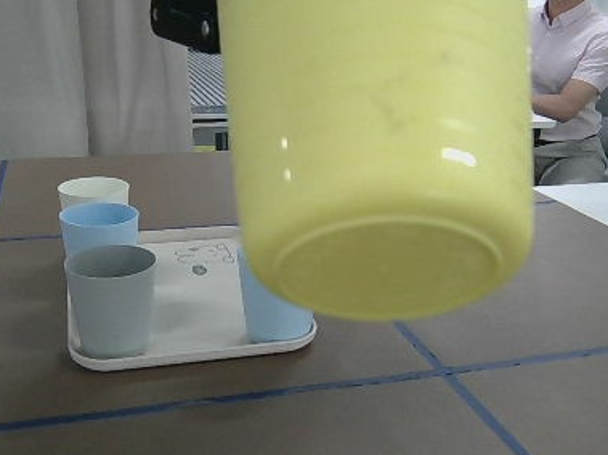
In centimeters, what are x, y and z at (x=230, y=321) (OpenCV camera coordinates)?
(-7.1, 9.0, 70.7)

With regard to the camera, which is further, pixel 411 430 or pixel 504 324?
pixel 504 324

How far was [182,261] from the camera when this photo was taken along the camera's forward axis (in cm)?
83.9

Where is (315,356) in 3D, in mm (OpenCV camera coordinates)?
(10, 114, 653)

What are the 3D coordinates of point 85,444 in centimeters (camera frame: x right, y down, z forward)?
(-15.5, 15.5, 51.7)

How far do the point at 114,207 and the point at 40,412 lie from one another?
0.26 meters

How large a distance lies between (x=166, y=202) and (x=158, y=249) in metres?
0.18

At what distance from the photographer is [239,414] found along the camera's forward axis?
1.850ft

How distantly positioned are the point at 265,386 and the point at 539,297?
0.34 meters

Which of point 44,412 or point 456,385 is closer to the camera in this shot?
point 44,412

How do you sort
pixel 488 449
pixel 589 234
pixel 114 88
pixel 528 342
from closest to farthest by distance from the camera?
pixel 488 449 → pixel 528 342 → pixel 589 234 → pixel 114 88

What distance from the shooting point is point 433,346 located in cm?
67.8

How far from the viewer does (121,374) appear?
608 millimetres

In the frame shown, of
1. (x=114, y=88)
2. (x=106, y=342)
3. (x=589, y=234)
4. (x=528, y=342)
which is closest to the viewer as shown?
(x=106, y=342)

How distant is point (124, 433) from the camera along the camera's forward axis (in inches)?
20.95

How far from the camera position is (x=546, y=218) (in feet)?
3.43

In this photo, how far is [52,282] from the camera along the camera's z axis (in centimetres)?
77.5

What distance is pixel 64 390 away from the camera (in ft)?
1.91

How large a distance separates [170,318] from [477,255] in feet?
1.70

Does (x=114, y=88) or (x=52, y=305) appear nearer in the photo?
(x=52, y=305)

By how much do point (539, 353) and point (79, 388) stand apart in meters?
0.40

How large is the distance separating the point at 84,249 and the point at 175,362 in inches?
5.03

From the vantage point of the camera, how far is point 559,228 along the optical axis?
1.01 meters
